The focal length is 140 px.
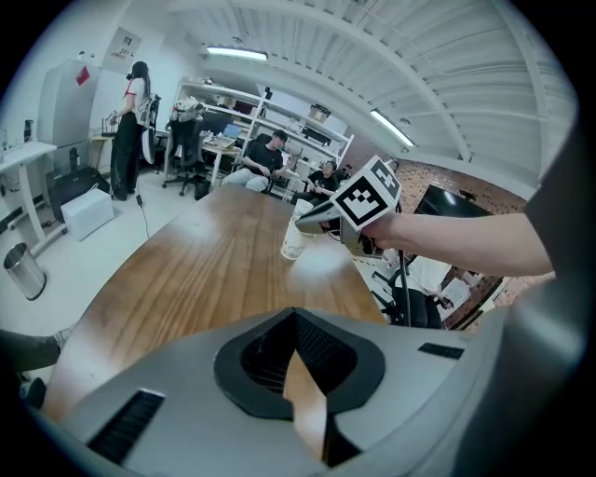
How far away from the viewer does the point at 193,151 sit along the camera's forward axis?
57.16 inches

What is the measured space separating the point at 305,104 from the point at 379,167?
5.771m

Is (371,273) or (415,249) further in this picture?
(371,273)

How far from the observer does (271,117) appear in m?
3.758

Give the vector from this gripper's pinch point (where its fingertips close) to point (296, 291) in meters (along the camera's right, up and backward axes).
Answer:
(-0.003, -0.069, -0.180)

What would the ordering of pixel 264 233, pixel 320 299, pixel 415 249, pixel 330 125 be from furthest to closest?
pixel 330 125 → pixel 264 233 → pixel 320 299 → pixel 415 249

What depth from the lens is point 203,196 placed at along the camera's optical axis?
5.591ft

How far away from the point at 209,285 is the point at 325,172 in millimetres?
2178

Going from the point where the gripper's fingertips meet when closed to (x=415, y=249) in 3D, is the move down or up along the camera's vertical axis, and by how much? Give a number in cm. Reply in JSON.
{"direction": "up", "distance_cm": 3.1}

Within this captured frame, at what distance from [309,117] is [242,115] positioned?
129.6 cm

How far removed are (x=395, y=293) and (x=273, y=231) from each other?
49.69 inches

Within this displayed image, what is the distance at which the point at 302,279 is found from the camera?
326 millimetres

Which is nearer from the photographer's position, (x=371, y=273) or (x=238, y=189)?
(x=238, y=189)

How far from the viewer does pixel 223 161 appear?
2368 millimetres

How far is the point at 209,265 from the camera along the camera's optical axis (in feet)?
0.803

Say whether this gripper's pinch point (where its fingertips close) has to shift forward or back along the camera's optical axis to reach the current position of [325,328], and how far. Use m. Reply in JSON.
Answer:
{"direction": "back", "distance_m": 0.037}

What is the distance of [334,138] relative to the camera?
2773mm

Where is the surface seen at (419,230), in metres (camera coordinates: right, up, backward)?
(0.176, 0.005, -0.159)

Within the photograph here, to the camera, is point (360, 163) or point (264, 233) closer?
point (264, 233)

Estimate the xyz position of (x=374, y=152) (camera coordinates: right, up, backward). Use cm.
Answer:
(292.7, 298.9, -427.1)

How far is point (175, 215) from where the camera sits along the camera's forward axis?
128.7 centimetres

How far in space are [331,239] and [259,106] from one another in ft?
9.614

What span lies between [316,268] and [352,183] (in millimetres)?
269

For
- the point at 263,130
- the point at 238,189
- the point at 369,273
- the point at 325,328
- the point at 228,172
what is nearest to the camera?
the point at 325,328

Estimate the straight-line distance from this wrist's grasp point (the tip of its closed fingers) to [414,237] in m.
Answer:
0.181

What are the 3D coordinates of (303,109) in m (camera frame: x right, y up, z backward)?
(0.308, 4.376, -3.946)

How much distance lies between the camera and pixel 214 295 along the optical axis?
0.669 feet
